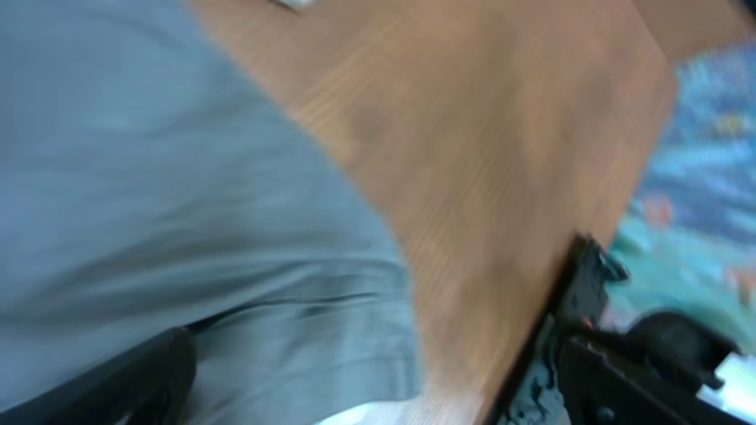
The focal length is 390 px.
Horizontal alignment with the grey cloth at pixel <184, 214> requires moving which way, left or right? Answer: Left.
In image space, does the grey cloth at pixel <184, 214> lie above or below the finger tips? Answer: Above.
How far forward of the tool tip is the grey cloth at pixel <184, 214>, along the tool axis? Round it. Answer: 19 cm.
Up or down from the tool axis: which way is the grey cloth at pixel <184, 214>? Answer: Down.
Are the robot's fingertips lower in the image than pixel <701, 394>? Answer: No.
